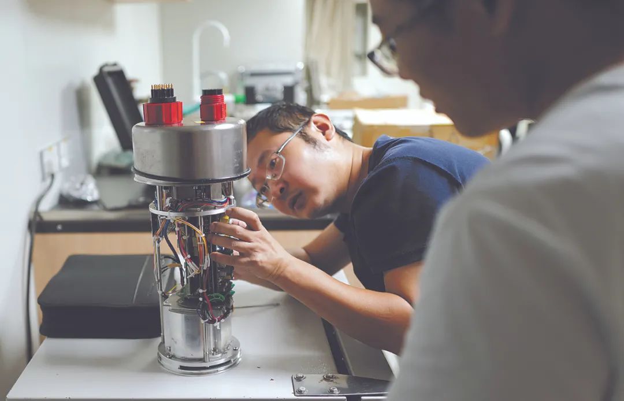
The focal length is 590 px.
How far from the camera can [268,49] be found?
5000mm

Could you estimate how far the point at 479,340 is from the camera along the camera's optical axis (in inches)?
14.5

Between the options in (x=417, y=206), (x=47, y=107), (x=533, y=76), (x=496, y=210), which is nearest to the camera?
(x=496, y=210)

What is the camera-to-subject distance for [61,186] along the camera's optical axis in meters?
1.98

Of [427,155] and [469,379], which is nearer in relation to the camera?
[469,379]

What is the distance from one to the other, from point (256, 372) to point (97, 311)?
336 mm

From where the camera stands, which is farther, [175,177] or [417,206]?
[417,206]

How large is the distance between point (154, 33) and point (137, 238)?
2.82 m

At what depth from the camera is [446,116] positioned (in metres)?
0.56

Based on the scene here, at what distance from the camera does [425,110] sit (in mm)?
2158

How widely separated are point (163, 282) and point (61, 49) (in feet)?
4.43

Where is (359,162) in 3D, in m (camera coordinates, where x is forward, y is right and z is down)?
(1.43, 0.11, -0.09)

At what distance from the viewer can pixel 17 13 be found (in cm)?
163

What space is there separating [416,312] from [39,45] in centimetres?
174

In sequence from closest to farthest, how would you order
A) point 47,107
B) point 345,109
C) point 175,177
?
point 175,177, point 47,107, point 345,109

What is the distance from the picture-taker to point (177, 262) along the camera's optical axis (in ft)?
3.25

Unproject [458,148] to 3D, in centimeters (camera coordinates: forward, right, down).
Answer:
(124, 31, -11)

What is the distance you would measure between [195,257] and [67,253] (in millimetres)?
1026

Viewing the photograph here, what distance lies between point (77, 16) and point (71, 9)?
71mm

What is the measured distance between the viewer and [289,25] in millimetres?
4992

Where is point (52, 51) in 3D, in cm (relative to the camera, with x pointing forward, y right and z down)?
(192, -84, -49)

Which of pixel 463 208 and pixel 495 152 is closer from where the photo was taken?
pixel 463 208

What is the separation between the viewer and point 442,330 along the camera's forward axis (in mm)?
386
